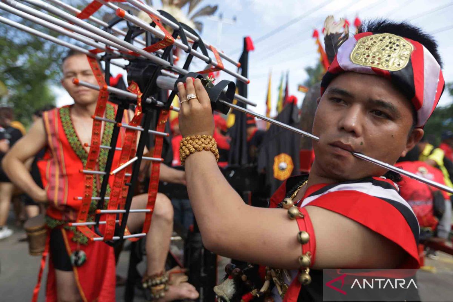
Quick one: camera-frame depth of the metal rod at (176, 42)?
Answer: Approximately 86.9 cm.
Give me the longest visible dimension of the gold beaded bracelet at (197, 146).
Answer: Approximately 6.5 cm.
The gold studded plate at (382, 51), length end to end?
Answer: Approximately 10.6 cm.
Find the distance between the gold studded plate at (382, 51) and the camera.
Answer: Approximately 76.3 cm.
